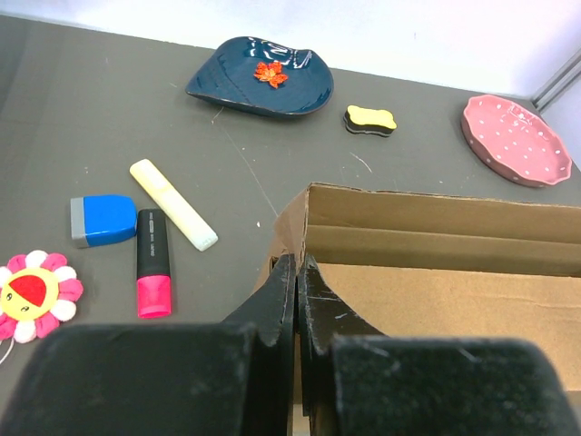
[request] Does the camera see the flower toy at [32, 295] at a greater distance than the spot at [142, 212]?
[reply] No.
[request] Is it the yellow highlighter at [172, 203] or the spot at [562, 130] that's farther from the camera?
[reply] The spot at [562, 130].
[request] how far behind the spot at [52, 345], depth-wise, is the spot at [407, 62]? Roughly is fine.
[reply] Approximately 585 mm.
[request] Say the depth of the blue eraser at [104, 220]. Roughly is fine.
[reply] Approximately 314 mm.
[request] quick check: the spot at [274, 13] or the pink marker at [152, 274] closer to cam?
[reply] The pink marker at [152, 274].
